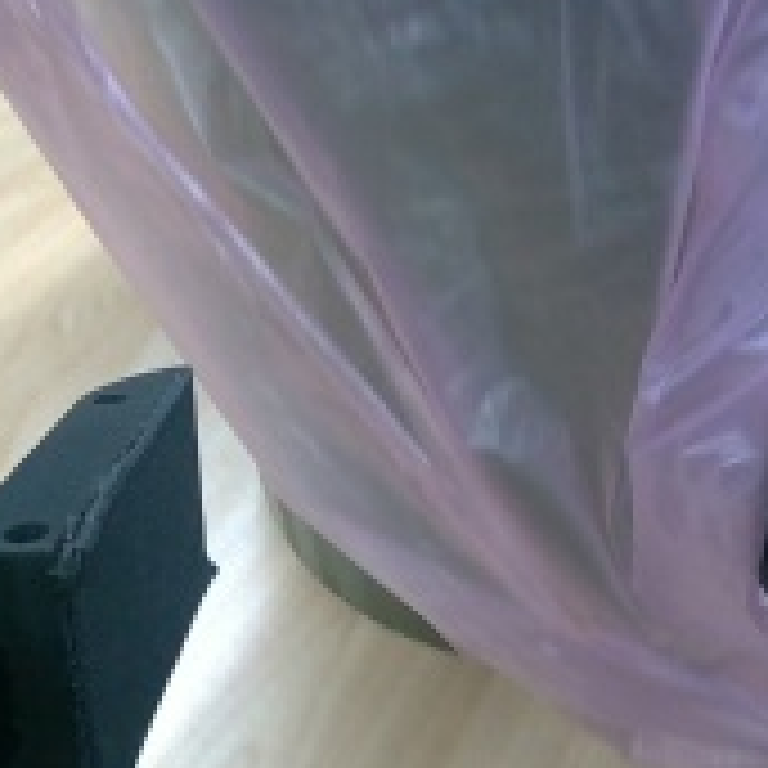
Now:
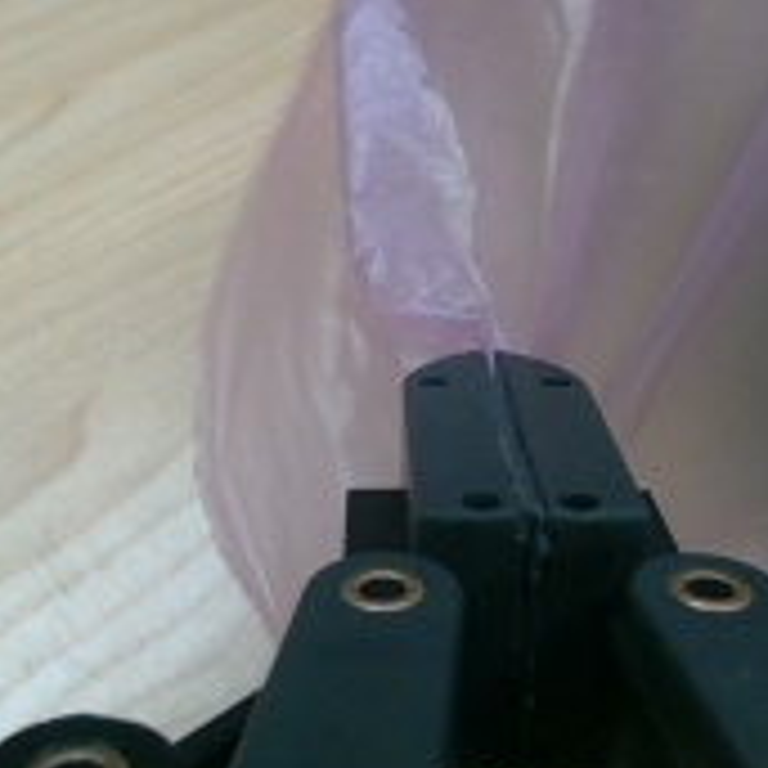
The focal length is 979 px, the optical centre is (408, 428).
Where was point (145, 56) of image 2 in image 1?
out of view
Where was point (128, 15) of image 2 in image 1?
out of view
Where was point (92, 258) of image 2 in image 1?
out of view
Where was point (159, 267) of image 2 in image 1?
out of view
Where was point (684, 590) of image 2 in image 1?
on the gripper
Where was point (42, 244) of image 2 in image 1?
out of view
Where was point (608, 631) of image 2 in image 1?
on the gripper
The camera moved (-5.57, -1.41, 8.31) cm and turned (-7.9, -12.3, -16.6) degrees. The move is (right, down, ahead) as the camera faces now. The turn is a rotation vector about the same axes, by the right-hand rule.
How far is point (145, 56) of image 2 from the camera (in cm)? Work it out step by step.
In image 1: out of view, so can't triangulate
Depth by eye ≈ 27.9 cm
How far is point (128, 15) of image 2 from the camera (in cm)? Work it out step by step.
In image 1: out of view, so can't triangulate
Depth by eye ≈ 29.0 cm
